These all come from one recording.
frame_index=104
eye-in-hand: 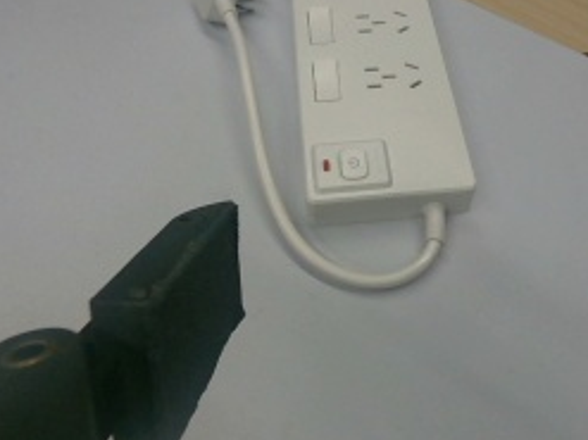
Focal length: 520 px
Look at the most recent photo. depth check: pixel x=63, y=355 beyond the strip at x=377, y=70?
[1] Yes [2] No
[2]
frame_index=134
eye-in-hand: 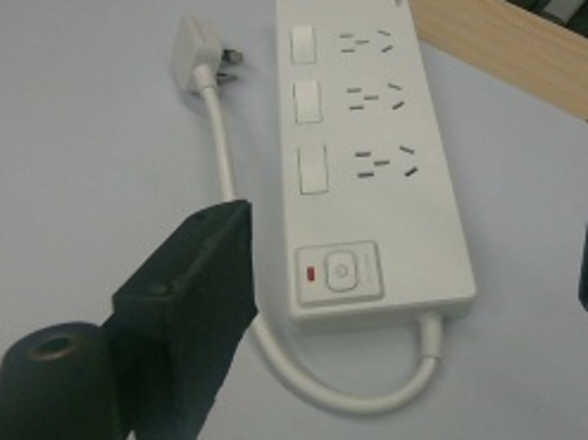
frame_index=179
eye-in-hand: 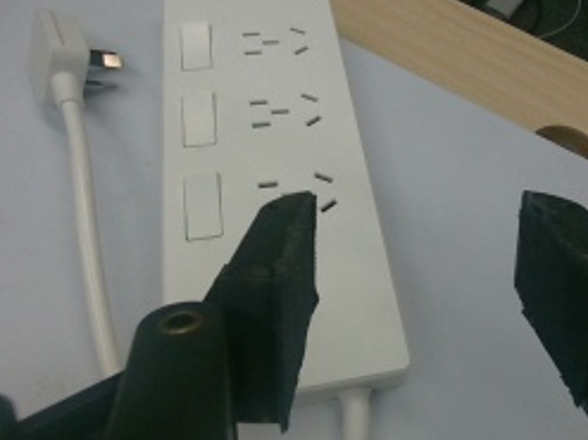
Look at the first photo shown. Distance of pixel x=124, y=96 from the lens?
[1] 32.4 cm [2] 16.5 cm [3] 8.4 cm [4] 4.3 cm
[1]
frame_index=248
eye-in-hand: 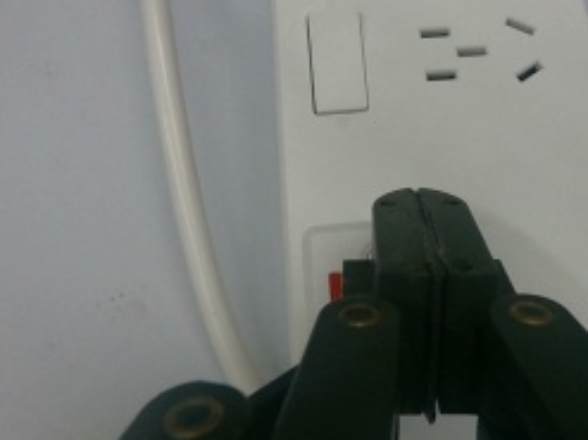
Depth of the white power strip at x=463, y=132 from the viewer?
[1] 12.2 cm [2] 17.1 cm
[1]
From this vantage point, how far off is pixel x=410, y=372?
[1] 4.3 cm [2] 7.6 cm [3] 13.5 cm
[2]
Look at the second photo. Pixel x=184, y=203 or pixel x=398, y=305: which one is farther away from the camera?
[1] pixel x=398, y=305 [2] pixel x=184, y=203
[2]
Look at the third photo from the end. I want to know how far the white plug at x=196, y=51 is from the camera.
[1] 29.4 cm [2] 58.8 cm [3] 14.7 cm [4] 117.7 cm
[1]
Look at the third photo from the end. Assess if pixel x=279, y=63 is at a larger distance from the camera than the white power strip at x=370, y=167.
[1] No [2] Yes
[2]
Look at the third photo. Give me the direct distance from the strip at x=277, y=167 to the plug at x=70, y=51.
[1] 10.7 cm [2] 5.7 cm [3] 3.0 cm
[1]
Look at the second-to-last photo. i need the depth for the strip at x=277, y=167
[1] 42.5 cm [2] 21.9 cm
[2]
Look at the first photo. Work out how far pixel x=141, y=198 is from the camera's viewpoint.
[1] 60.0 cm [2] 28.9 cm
[2]
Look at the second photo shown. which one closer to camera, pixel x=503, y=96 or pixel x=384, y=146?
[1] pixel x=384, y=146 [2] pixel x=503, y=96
[1]
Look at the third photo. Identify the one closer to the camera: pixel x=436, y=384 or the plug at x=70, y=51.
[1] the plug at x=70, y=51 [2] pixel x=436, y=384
[2]
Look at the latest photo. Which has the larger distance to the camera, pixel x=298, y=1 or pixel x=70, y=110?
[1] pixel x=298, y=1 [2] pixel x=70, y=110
[2]
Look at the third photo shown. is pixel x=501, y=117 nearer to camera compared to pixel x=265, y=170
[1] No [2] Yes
[1]
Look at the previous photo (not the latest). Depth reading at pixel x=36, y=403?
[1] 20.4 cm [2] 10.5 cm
[1]
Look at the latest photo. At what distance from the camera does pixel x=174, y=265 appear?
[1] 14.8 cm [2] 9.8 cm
[1]
